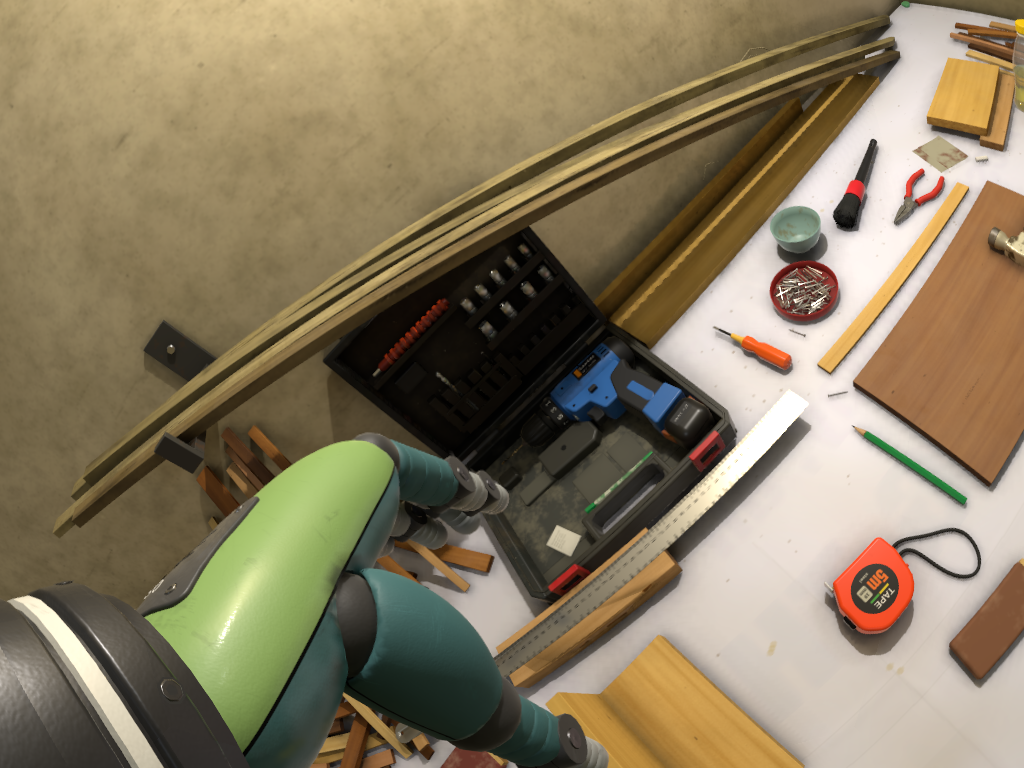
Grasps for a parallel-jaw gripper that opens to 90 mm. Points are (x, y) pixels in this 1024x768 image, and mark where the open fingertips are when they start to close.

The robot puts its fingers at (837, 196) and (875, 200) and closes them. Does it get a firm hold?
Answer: Yes

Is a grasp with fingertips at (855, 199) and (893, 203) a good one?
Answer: No

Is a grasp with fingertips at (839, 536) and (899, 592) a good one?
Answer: No

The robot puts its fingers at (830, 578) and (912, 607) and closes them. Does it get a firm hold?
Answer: Yes

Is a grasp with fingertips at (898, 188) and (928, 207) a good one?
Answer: Yes

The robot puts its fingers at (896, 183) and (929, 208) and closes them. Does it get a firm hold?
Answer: Yes

